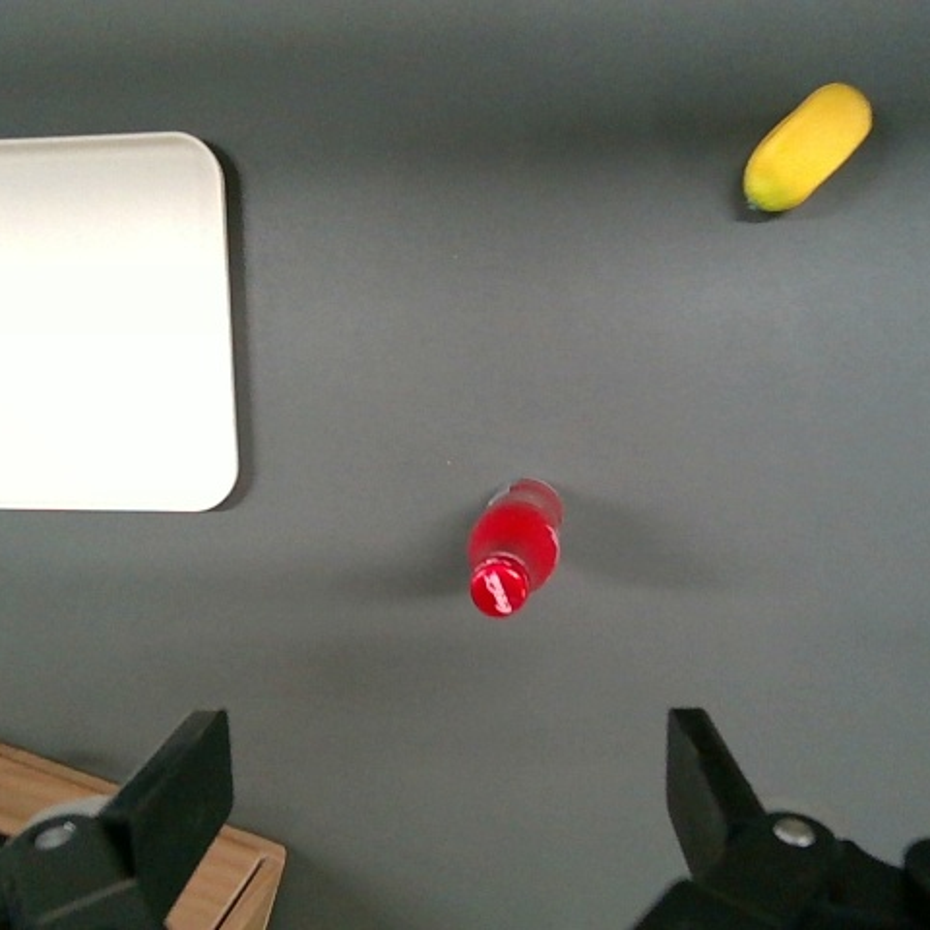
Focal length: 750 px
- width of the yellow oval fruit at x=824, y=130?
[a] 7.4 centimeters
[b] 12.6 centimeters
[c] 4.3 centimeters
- c
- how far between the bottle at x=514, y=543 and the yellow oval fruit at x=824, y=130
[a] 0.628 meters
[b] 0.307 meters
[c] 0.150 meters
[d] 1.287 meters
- b
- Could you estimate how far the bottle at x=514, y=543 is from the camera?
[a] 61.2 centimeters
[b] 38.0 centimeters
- b
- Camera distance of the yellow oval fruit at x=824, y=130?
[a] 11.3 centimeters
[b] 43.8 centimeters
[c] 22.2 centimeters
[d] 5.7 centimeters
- b
